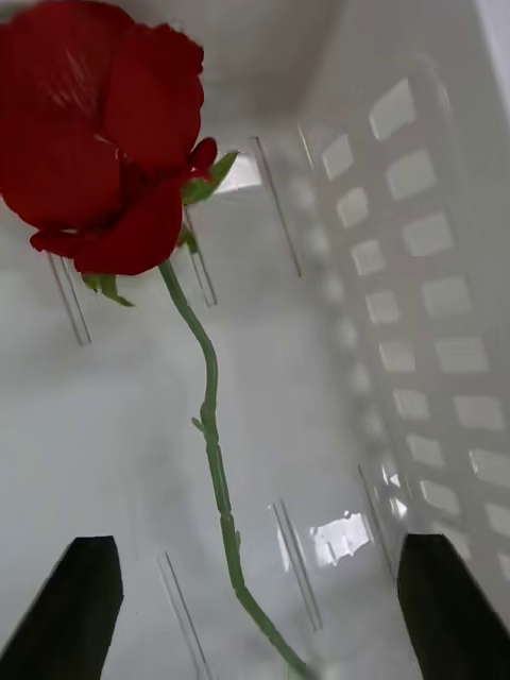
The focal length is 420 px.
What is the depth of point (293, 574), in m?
0.21
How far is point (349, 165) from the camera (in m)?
0.19
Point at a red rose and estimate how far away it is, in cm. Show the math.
Position in the image: (100, 137)
Opposite edges: (108, 5), (108, 274)
Apparent span = 274 - 5 = 269 px
True span ≈ 8.0 cm
Depth = focal length * true span / apparent span = 420 * 8.0 / 269 = 12.5 cm
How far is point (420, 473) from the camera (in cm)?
21.4
